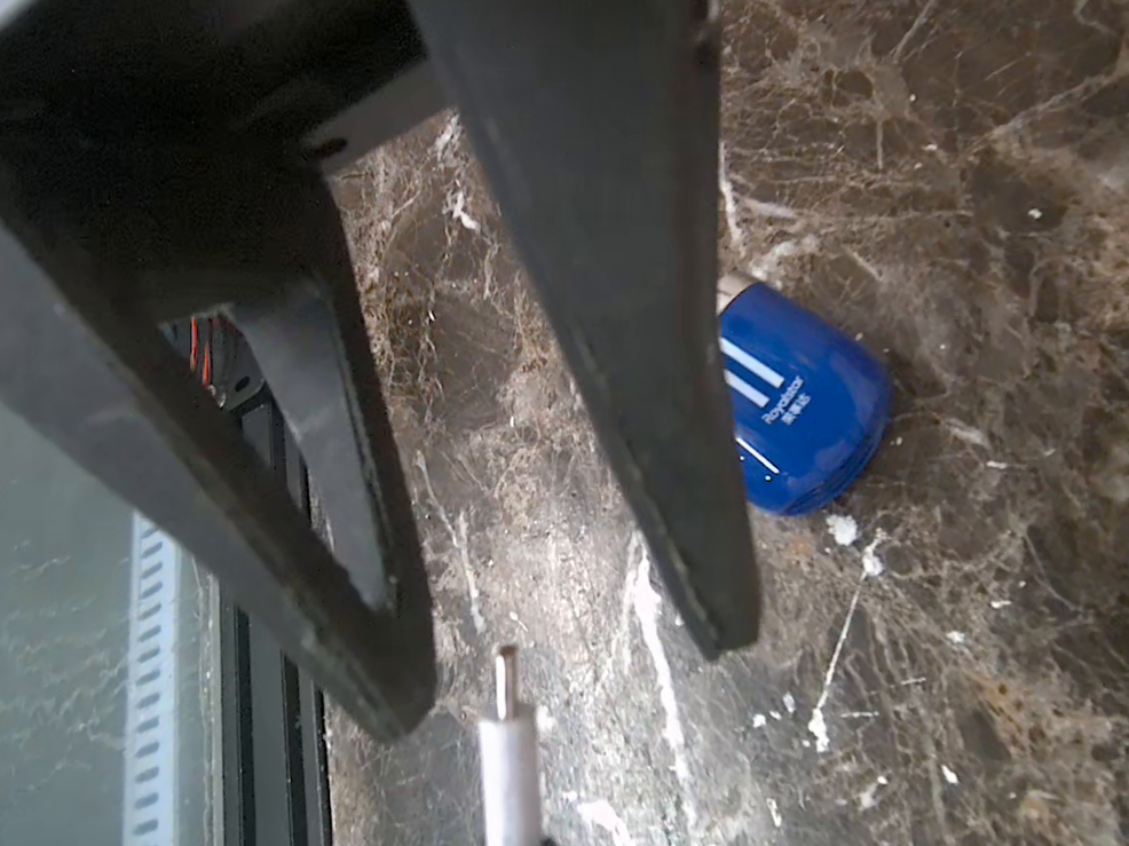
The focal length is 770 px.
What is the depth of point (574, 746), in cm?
26.3
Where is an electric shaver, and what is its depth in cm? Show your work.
Location: (811, 413)
Edges: (795, 302), (828, 505)
Size in pixels = sqrt((828 - 795)**2 + (505 - 302)**2) = 206 px
Physical size ~ 5.8 cm
Depth = focal length * physical size / size in pixels = 770 * 5.8 / 206 = 21.7 cm
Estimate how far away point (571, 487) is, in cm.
29.1
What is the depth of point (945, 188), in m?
0.248
